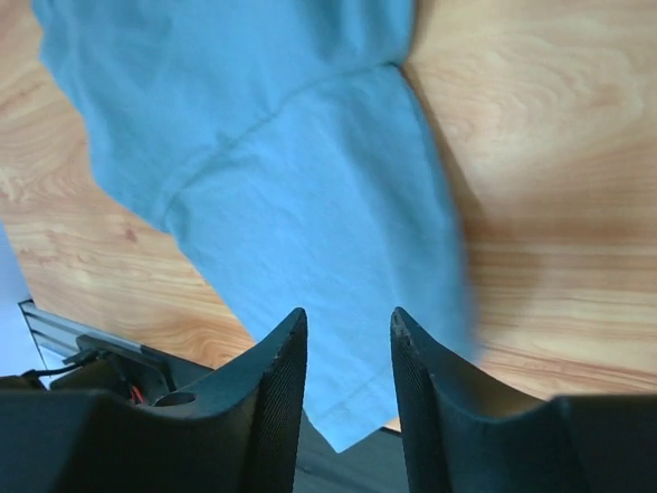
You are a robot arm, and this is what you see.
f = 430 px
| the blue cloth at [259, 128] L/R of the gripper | left |
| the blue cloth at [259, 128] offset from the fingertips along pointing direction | 13.0 cm |
